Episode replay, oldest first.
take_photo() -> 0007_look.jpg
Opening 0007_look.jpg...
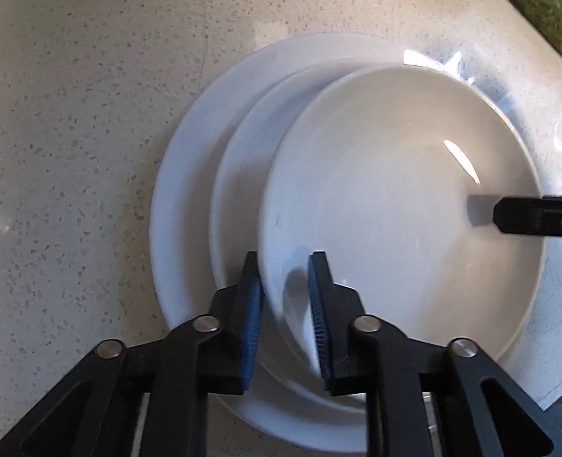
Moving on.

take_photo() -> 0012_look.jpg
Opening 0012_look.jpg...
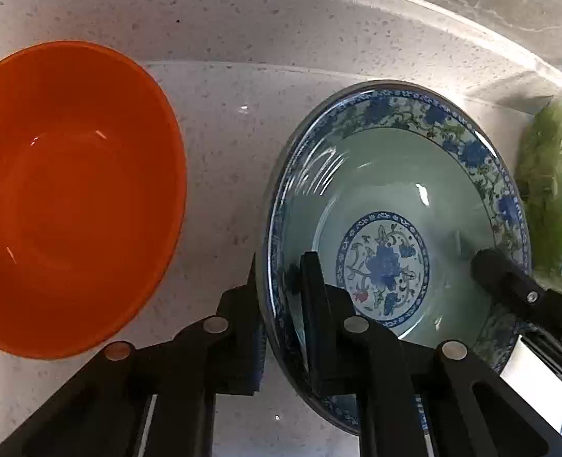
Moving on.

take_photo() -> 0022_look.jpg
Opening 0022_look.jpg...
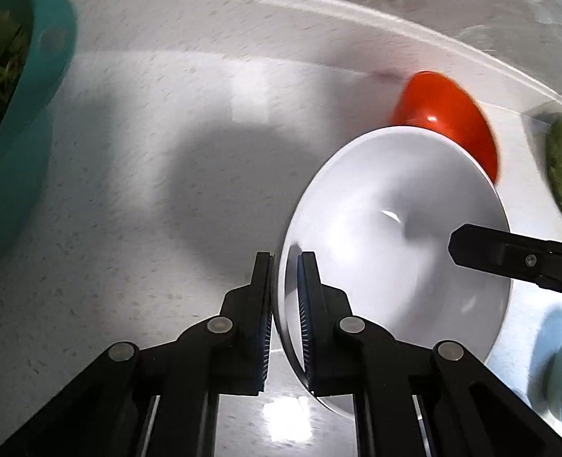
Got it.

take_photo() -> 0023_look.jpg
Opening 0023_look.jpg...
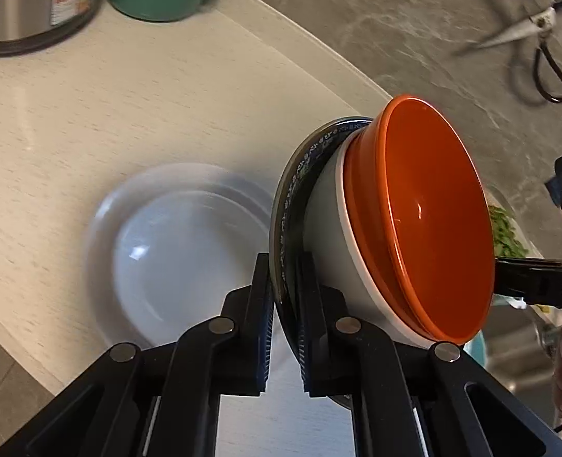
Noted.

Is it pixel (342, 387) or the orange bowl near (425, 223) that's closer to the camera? pixel (342, 387)
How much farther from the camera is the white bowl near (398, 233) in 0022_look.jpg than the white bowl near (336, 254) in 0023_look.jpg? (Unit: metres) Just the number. 0.056
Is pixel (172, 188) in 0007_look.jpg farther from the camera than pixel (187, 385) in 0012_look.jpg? Yes
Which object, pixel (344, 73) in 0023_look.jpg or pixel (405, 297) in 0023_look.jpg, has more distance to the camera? pixel (344, 73) in 0023_look.jpg
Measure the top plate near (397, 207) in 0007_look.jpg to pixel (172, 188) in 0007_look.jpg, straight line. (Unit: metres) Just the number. 0.114
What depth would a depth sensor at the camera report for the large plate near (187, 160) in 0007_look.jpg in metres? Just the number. 0.150
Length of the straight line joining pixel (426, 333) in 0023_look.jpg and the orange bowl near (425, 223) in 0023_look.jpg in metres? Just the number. 0.083
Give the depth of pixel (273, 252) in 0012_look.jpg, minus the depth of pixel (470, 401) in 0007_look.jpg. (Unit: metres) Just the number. 0.047
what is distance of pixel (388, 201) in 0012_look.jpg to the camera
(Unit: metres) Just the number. 0.160
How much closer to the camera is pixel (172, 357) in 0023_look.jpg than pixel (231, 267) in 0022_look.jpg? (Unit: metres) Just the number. 0.130
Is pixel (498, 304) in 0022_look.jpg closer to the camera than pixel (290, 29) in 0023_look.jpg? Yes
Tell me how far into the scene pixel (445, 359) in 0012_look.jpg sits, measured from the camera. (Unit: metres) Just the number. 0.067
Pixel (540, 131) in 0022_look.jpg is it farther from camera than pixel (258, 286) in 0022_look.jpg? Yes
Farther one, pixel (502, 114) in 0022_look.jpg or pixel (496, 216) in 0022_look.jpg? pixel (502, 114) in 0022_look.jpg
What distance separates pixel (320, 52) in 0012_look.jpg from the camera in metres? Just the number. 0.179
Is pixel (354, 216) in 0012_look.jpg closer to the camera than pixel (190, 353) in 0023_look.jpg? No
